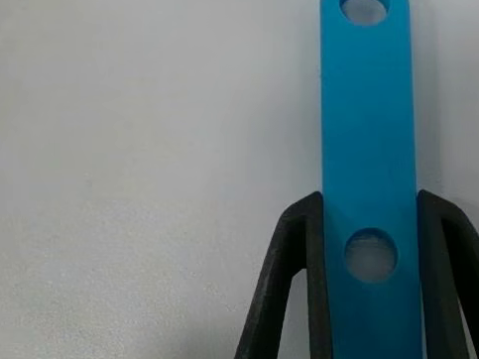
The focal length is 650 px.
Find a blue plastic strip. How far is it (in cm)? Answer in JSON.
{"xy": [369, 132], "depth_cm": 11.7}
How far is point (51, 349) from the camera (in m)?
0.120
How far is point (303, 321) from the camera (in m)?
0.122
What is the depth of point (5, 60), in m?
0.129
